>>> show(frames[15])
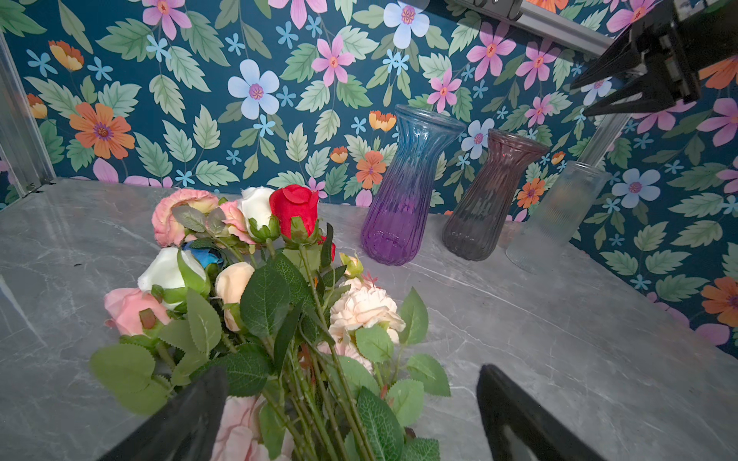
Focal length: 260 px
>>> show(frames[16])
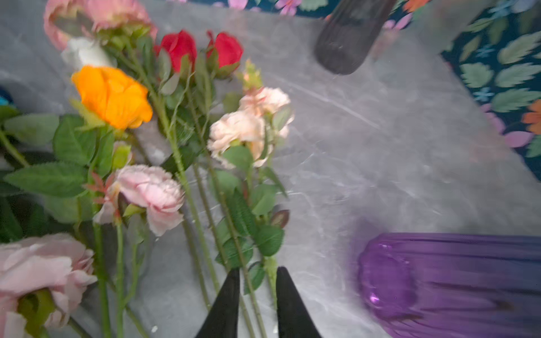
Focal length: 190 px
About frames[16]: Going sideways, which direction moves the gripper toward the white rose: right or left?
Left.

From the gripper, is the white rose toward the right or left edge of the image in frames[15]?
Left.

